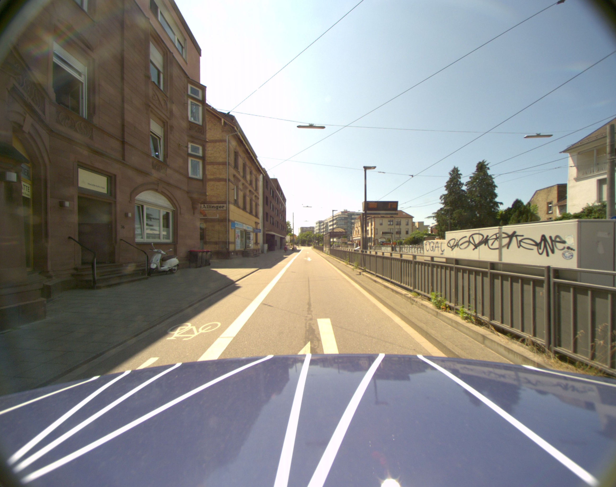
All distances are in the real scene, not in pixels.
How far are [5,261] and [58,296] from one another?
3.13m

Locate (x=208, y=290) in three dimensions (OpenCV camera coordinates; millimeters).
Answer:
(-3581, 1582, 7712)

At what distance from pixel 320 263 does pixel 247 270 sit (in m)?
6.16

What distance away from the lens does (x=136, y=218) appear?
9.64m

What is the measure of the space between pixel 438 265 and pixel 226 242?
751 inches

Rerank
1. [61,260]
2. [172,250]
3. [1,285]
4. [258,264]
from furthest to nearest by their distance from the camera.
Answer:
1. [258,264]
2. [172,250]
3. [61,260]
4. [1,285]

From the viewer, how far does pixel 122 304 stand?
5679 millimetres

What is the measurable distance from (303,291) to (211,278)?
5.11 m

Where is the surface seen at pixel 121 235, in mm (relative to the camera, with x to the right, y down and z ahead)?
(-7266, -401, 8382)

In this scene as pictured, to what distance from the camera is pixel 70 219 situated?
6.54 meters

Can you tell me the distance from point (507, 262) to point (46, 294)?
9.48 metres

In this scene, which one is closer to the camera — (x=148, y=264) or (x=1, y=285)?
(x=1, y=285)

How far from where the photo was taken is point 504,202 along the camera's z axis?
38228mm

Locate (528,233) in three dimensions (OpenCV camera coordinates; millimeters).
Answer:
(24620, -1376, 24295)

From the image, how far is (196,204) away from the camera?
13602 millimetres

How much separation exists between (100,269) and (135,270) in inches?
59.3

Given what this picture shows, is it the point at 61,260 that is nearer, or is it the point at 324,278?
the point at 61,260

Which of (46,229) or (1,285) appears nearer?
(1,285)

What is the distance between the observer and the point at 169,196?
11.2 meters

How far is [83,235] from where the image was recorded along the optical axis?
7992 millimetres

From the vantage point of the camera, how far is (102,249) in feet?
26.3

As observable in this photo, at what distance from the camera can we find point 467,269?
341cm

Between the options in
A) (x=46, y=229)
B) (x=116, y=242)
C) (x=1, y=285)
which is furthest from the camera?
(x=116, y=242)
